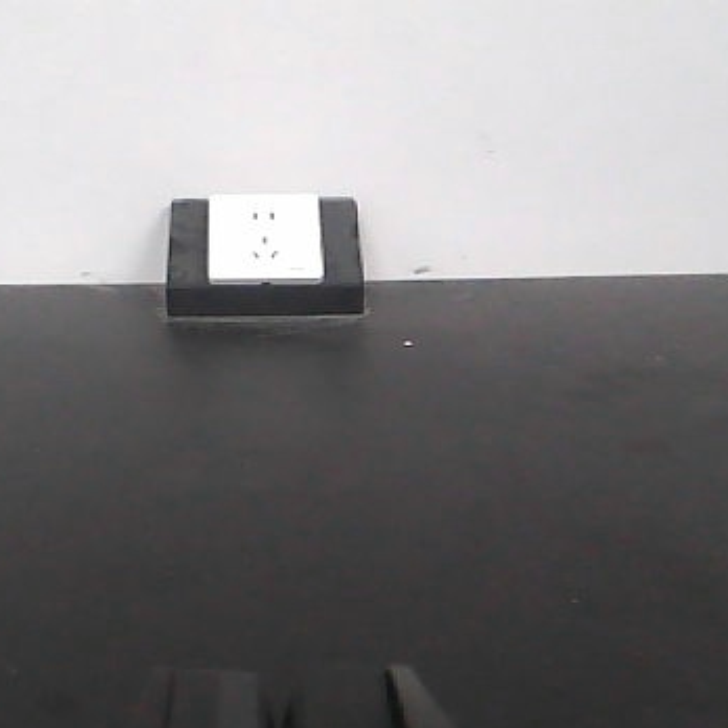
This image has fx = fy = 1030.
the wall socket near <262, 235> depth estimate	30.8 in
